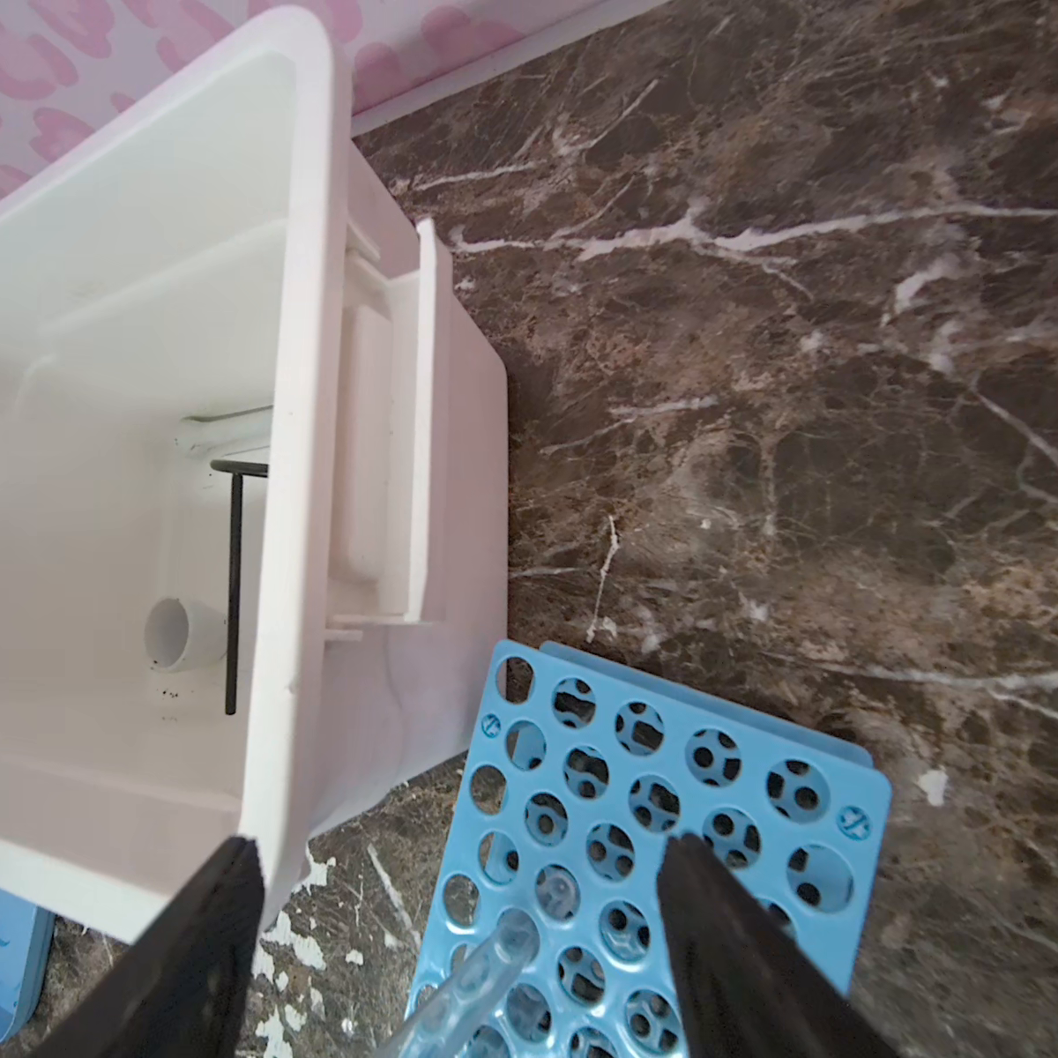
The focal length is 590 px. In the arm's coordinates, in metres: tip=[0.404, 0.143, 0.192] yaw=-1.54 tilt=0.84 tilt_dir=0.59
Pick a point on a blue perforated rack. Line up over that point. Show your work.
Blue perforated rack: at (610, 758)
Where the gripper would land: (634, 766)
Gap right in the picture ≈ -0.008 m
Gap up in the picture ≈ 0.002 m
Picture right, in the arm's axes = (cos(yaw), sin(yaw)) = (cos(-1.54), sin(-1.54)) = (0.031, -1.000)
Picture up, in the arm's axes = (-sin(yaw), cos(yaw)) = (1.000, 0.031)
Move = gap right × picture right + gap up × picture up = -0.008 × (0.031, -1.000) + 0.002 × (1.000, 0.031) = (0.002, 0.008) m
New position = tip + move = (0.404, 0.143) + (0.002, 0.008) = (0.406, 0.151) m
Distance to move = √(0.002² + 0.008²) = 0.008 m
Lined up before the move (within 0.02 m)? 0.008 < 0.02, so yes
